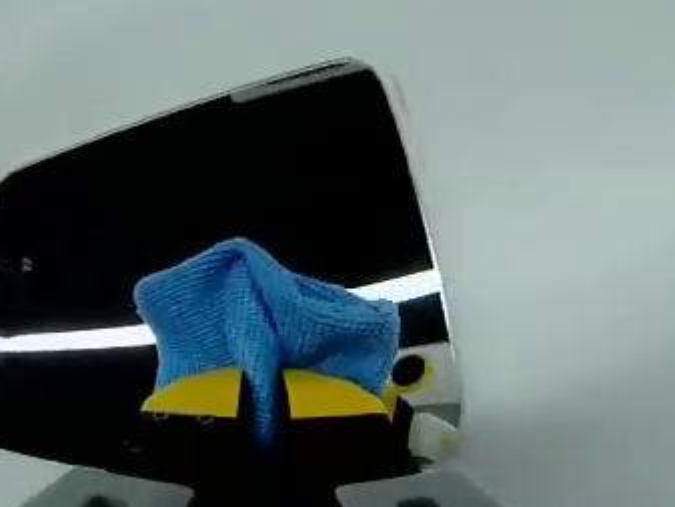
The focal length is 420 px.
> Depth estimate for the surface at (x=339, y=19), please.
18.3 cm
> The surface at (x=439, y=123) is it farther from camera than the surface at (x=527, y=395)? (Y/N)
Y
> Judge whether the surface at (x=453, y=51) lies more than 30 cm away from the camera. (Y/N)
N
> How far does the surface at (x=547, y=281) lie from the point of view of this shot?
13.6 cm
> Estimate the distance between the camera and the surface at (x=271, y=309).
10.8 cm
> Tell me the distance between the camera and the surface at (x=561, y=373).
12.7 cm
